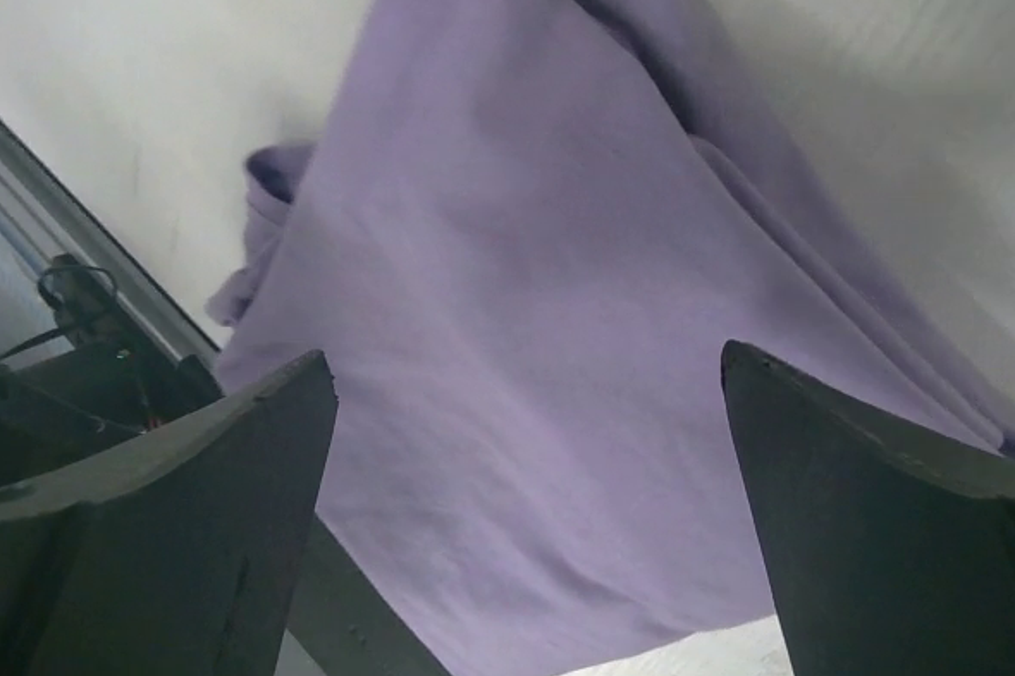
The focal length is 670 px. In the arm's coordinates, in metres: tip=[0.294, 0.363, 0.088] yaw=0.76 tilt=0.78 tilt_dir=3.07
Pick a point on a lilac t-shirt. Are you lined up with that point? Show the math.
Lilac t-shirt: at (551, 324)
Spot straight below the gripper: (650, 277)
Offset right in the image: about -0.034 m
Offset up in the image: about -0.023 m
Image right, in the arm's axes = (cos(yaw), sin(yaw)) = (cos(0.76), sin(0.76)) = (0.725, 0.689)
Image up, in the arm's axes = (-sin(yaw), cos(yaw)) = (-0.689, 0.725)
Move = offset right * image right + offset up * image up = -0.034 * (0.725, 0.689) + (-0.023) * (-0.689, 0.725) = (-0.009, -0.040) m
Goal = tip + move = (0.294, 0.363) + (-0.009, -0.040) = (0.285, 0.323) m
Length of the move = sqrt((-0.009)^2 + (-0.040)^2) = 0.041 m
Lined up (within 0.02 m)? 0.041 >= 0.02, so no
